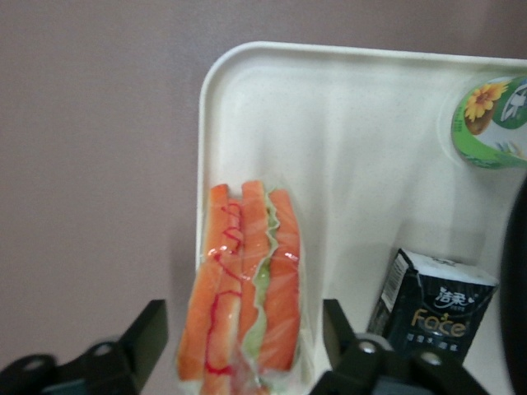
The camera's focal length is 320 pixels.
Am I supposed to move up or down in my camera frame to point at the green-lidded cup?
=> up
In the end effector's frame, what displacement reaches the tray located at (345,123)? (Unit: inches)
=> 2.2 right, 3.6 up, 1.7 forward
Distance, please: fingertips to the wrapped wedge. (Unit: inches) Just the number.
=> 1.4
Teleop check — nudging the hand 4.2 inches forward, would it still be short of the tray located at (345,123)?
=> no
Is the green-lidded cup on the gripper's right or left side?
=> right
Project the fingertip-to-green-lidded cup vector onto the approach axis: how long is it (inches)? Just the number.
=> 0.5
